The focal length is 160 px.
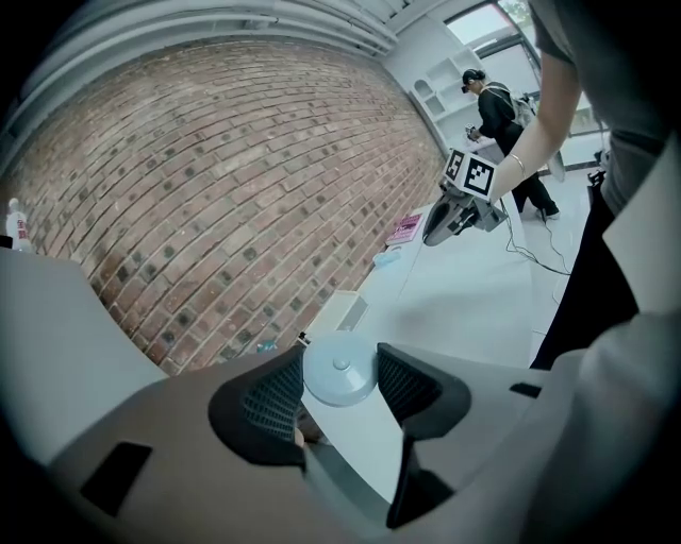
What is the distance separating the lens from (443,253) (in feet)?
1.752

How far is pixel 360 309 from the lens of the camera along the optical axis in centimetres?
54.5

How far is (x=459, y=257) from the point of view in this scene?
0.466 m

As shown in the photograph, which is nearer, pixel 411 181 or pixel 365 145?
pixel 365 145

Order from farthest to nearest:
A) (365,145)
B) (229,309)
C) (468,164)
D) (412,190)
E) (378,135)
(412,190) → (378,135) → (365,145) → (229,309) → (468,164)

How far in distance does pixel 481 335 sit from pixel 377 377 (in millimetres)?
344

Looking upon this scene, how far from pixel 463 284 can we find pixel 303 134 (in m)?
0.868

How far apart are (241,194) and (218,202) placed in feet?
0.256

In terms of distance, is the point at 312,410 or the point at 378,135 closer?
the point at 312,410

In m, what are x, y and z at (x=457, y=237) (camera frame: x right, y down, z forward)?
(0.470, -0.126, 0.541)

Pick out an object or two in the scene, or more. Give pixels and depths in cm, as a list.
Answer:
- round pale-blue tape measure (339, 369): 8.4 cm

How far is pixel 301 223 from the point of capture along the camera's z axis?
1.936 feet

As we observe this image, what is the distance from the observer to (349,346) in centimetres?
9.6

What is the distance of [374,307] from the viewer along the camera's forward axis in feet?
1.835

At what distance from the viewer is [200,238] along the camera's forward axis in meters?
0.393

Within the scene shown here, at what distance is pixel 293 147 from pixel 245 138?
0.655 feet

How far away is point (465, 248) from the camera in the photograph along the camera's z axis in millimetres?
475

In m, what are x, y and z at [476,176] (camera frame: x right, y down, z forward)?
(0.222, -0.149, 0.188)
